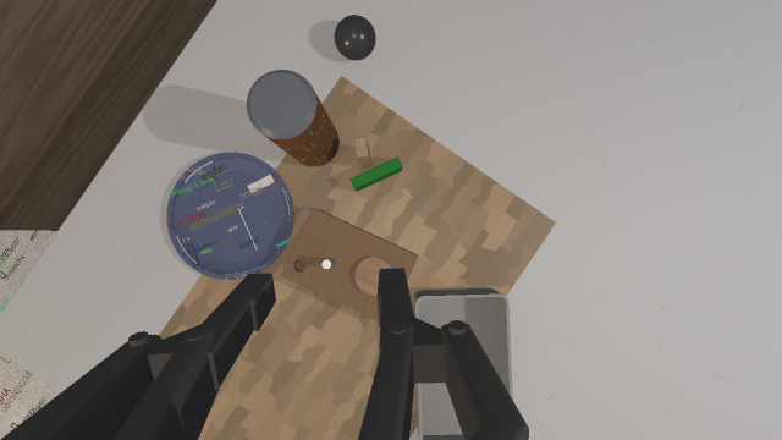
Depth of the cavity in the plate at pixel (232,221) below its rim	8 mm
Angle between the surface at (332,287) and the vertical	90°
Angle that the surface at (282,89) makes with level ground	0°
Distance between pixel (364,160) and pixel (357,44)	116 mm
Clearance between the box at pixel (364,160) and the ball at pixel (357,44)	90 mm
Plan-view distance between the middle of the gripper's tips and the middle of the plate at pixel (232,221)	151 mm
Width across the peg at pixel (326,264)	9 mm
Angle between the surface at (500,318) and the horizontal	87°
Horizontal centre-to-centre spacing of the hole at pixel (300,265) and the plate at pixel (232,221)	93 mm
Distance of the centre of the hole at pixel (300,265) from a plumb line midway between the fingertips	69 mm
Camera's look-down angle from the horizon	88°
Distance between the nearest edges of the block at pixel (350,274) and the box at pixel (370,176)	33 mm
